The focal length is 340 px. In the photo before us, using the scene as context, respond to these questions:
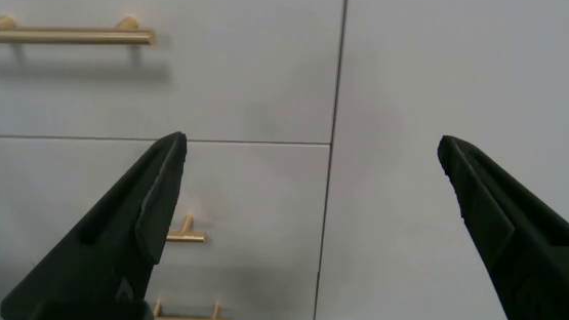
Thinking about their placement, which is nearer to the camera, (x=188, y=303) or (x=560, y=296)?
(x=560, y=296)

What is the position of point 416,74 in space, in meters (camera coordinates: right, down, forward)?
(0.117, -0.076, 0.290)

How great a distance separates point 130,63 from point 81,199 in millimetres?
212

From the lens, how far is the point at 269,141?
340mm

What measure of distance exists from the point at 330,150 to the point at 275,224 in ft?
0.456

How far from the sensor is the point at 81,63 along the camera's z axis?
0.920 ft

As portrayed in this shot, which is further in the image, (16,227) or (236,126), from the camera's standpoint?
(16,227)

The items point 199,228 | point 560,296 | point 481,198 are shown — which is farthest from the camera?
point 199,228

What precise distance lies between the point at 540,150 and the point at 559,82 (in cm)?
8.7

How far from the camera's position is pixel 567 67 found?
285mm

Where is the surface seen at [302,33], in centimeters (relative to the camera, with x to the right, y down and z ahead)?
(1.5, -10.2, 26.5)

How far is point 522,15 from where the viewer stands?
254 mm

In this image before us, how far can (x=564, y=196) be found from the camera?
0.404 meters

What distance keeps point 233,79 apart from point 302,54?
0.212 feet

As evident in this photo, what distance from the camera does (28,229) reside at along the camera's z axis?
45.2 centimetres

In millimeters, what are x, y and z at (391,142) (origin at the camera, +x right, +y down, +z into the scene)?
(111, -19, 345)

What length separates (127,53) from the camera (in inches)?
10.83

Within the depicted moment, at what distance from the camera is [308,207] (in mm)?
415

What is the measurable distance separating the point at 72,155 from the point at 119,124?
0.075 m

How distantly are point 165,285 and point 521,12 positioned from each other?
1.935ft

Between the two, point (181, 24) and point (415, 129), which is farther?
point (415, 129)

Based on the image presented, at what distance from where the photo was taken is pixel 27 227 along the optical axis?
449 millimetres

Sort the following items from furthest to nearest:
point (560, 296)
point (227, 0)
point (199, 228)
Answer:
point (199, 228), point (227, 0), point (560, 296)
